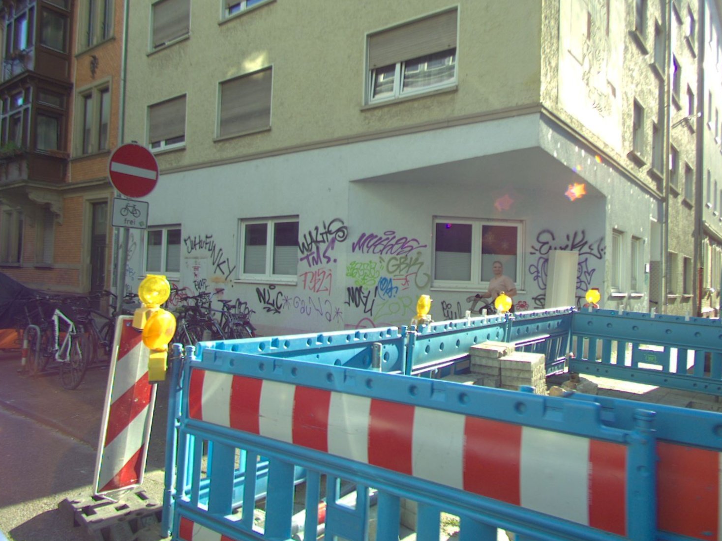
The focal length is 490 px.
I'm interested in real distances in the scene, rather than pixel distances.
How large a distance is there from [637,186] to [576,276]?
372 centimetres

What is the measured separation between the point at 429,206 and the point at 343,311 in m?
2.49

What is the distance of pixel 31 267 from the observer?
16.7 metres

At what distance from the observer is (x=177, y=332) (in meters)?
6.88

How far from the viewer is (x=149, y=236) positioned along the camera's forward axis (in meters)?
13.2

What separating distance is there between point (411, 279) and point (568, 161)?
324 cm

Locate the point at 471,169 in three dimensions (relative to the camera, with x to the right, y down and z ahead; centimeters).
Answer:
(187, -166, 832)

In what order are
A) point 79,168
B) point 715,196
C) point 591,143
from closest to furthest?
point 591,143
point 79,168
point 715,196

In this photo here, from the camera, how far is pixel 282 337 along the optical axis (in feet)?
32.1

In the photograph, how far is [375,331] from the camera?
8.97 meters

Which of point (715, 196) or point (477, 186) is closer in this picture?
point (477, 186)

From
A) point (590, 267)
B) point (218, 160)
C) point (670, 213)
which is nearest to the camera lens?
point (590, 267)

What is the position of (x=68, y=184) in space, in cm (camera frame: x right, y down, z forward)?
(-908, -259, 1500)

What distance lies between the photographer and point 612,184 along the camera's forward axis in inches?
382

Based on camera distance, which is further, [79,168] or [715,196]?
[715,196]

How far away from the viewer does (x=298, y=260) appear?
964 centimetres

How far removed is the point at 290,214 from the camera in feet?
32.1

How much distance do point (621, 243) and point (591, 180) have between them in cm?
284

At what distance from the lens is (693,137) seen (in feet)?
59.2

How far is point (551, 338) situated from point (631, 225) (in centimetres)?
556

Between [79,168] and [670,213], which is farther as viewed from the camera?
[79,168]

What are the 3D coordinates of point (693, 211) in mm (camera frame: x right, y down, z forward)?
(12181, -2118, 18196)

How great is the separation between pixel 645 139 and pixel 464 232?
199 inches
